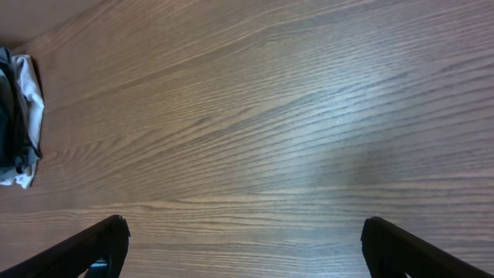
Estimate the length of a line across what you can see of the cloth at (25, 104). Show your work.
Actual span ≈ 28.1 cm
Edges: (18, 184), (30, 57)
Span in pixels = sqrt((30 - 18)^2 + (184 - 57)^2) = 128 px
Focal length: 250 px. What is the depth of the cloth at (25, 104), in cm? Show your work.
Depth = focal length * actual span / span in pixels = 250 * 28.1 / 128 = 54.9 cm
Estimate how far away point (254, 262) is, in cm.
35.8
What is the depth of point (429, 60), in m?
0.275
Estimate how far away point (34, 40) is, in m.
0.543
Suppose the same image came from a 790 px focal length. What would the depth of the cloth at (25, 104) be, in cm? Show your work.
Depth = focal length * actual span / span in pixels = 790 * 28.1 / 128 = 173.4 cm
